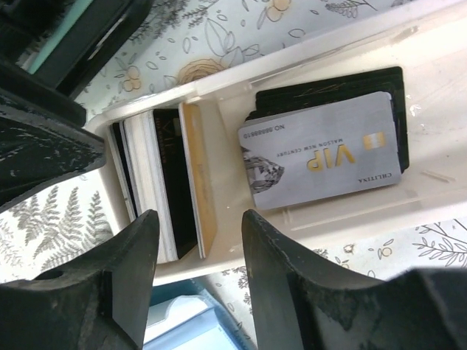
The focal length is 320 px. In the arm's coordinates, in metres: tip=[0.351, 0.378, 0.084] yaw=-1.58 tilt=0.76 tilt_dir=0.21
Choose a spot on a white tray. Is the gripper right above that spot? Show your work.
White tray: at (443, 36)
Going straight down, the gripper lands at: (215, 197)
Error right in the picture ~ 0.126 m
Error up in the picture ~ 0.092 m
Picture right, in the arm's axes = (cos(yaw), sin(yaw)) = (cos(-1.58), sin(-1.58)) = (-0.009, -1.000)
Picture up, in the arm's axes = (-sin(yaw), cos(yaw)) = (1.000, -0.009)
Move = error right * picture right + error up * picture up = 0.126 * (-0.009, -1.000) + 0.092 * (1.000, -0.009) = (0.091, -0.127) m
New position = tip + move = (0.351, 0.378) + (0.091, -0.127) = (0.442, 0.251) m
Length of the move = sqrt(0.091**2 + (-0.127)**2) = 0.156 m
Lined up (within 0.02 m)? 0.156 >= 0.02, so no
